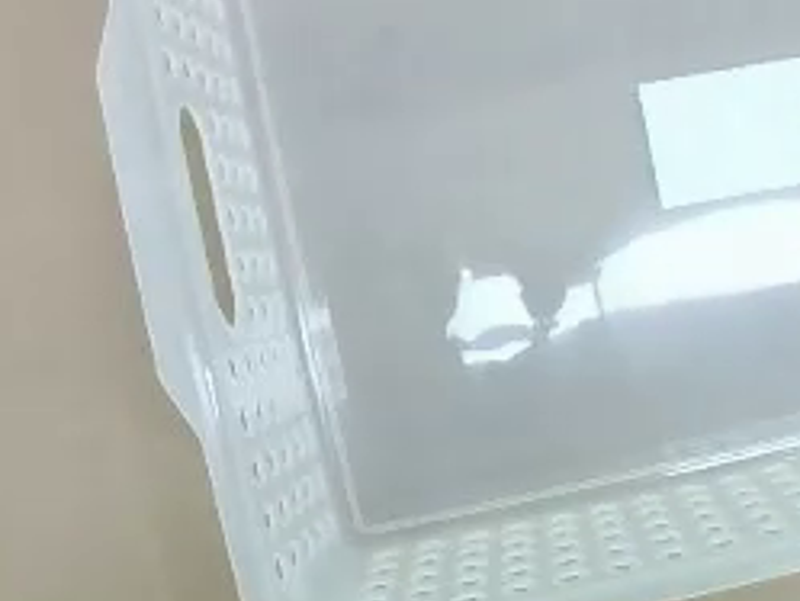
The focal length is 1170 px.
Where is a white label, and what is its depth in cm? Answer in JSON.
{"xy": [737, 139], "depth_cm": 31.6}
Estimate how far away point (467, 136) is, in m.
0.315
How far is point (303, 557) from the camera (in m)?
0.281
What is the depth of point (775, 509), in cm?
27.8
